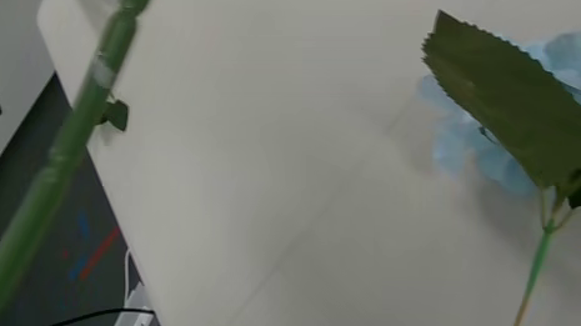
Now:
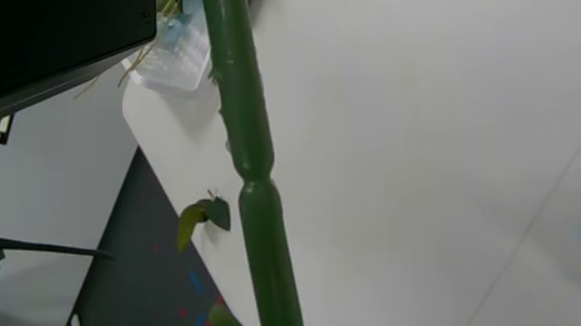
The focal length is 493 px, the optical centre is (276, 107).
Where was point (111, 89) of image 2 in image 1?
[28, 16]
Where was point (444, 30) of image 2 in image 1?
out of view
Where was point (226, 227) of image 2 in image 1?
[122, 128]
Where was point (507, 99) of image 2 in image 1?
[397, 20]
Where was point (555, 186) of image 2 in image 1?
[419, 93]
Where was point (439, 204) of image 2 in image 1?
[321, 107]
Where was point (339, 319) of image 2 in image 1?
[213, 208]
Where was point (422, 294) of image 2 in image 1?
[292, 184]
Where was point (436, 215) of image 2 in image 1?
[317, 117]
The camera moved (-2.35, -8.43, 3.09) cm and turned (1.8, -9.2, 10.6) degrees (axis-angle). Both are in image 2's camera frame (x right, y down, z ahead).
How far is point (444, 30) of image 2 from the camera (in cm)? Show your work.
Match in image 1: out of view, so can't triangulate
Estimated depth ≈ 46.1 cm
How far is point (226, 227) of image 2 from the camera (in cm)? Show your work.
Match in image 1: (122, 128)
Lens distortion: small
Corrected for the turn = (122, 128) rotated by (-1.8, 9.2, -10.6) degrees = (212, 162)
Disparity in y = 162 - 227 = -65 px
Pixels from centre = 162 - 107 = 55 px
Depth = (focal length × move down - pixels from centre × move ahead) / disparity = (493 × (-8.43) - 55 × 3.09) / (-65) = (-4155.99 - 169.95) / (-65) = -4325.94 / (-65) = 66.6 cm
